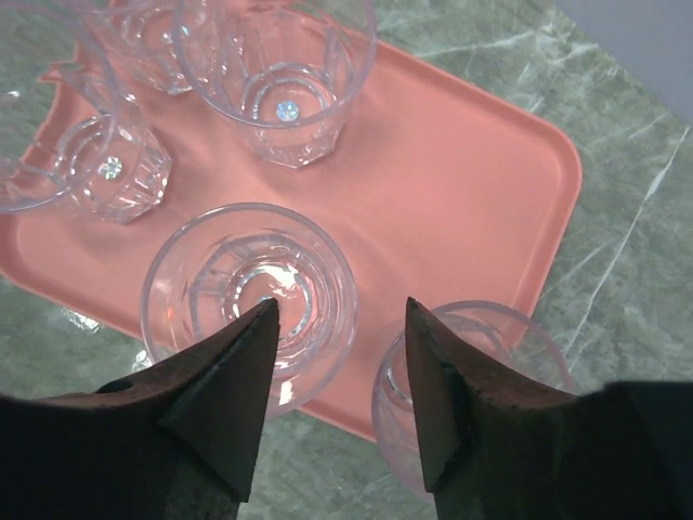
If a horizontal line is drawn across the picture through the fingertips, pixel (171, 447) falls below it.
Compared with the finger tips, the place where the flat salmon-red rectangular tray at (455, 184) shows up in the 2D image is higher.
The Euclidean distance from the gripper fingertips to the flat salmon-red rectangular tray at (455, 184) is 6 in.
